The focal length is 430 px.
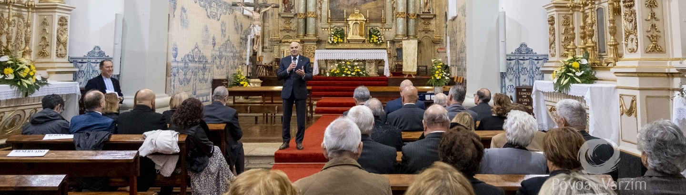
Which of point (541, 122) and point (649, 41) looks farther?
point (541, 122)

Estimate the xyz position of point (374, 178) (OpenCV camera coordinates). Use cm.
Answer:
(14, 36, 191)

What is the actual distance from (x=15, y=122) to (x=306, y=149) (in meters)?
4.09

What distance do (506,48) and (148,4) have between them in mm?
6416

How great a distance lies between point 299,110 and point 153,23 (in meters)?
3.89

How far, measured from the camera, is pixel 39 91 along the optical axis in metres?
5.86

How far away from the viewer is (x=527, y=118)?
2.66 meters

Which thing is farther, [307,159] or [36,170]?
[307,159]

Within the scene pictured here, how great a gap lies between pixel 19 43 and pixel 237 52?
5760mm

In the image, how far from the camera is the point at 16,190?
2.06 meters

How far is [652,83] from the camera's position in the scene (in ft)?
15.4

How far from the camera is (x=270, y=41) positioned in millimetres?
14812

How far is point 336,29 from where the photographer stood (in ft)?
48.2

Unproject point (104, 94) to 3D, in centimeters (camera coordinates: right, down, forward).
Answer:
(-254, -3, 457)

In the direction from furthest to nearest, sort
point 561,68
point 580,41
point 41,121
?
1. point 580,41
2. point 561,68
3. point 41,121

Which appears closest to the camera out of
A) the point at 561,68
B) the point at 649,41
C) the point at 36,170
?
the point at 36,170

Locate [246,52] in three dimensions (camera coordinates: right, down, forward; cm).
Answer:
(-289, -135, 1288)

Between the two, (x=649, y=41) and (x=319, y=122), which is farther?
(x=319, y=122)

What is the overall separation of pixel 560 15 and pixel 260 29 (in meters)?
8.01

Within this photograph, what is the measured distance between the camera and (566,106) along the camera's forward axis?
9.89 ft

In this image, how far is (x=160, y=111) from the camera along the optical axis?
7539 millimetres

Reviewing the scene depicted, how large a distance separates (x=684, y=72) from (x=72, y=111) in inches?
310

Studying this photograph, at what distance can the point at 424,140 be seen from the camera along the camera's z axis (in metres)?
2.68
